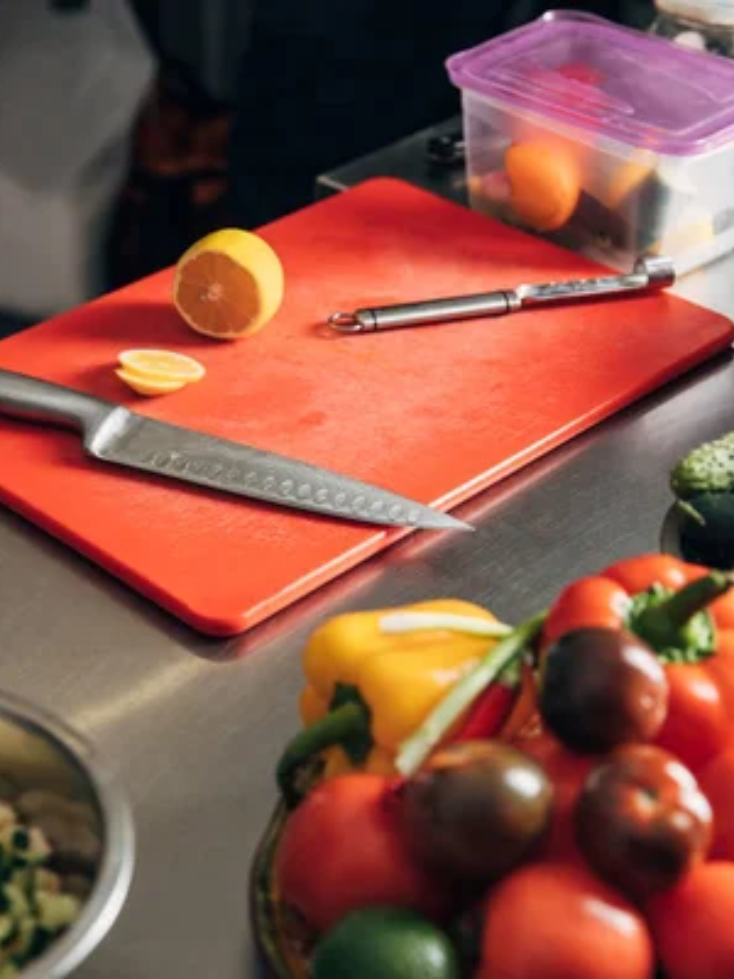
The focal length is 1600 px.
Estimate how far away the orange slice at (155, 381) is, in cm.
113.6
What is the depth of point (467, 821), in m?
0.595
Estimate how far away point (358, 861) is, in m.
0.634
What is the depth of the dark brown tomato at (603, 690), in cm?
61.3
